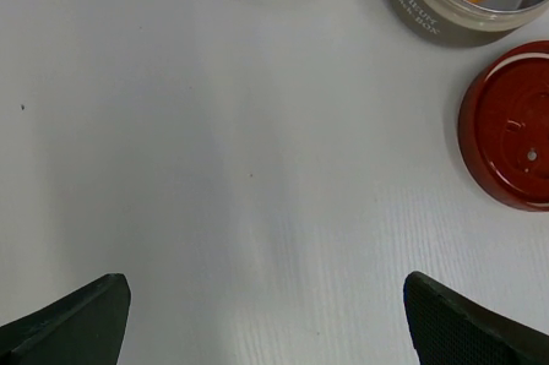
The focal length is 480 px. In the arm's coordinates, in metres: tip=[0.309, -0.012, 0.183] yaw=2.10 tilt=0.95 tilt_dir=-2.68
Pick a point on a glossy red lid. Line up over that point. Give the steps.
Glossy red lid: at (544, 125)
Going straight down, the gripper lands at: (240, 272)
Offset right in the image ~ 0.212 m
Offset up in the image ~ 0.102 m
Image right, in the arm's axes = (cos(yaw), sin(yaw)) = (cos(2.10), sin(2.10)) = (-0.505, 0.863)
Image up, in the arm's axes = (-sin(yaw), cos(yaw)) = (-0.863, -0.505)
Move = offset right * image right + offset up * image up = 0.212 * (-0.505, 0.863) + 0.102 * (-0.863, -0.505) = (-0.195, 0.131) m
Target = tip + move = (0.309, -0.012) + (-0.195, 0.131) = (0.114, 0.119) m
Length of the move = sqrt((-0.195)**2 + 0.131**2) = 0.235 m
Lined up before moving (within 0.02 m)? 0.235 >= 0.02, so no
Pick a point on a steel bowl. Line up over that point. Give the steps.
Steel bowl: at (436, 21)
Going straight down, the gripper lands at: (240, 272)
Offset right in the image ~ 0.126 m
Offset up in the image ~ 0.162 m
Image right, in the arm's axes = (cos(yaw), sin(yaw)) = (cos(2.10), sin(2.10)) = (-0.505, 0.863)
Image up, in the arm's axes = (-sin(yaw), cos(yaw)) = (-0.863, -0.505)
Move = offset right * image right + offset up * image up = 0.126 * (-0.505, 0.863) + 0.162 * (-0.863, -0.505) = (-0.203, 0.027) m
Target = tip + move = (0.309, -0.012) + (-0.203, 0.027) = (0.106, 0.015) m
Length of the move = sqrt((-0.203)**2 + 0.027**2) = 0.205 m
Lined up before moving (within 0.02 m)? 0.205 >= 0.02, so no
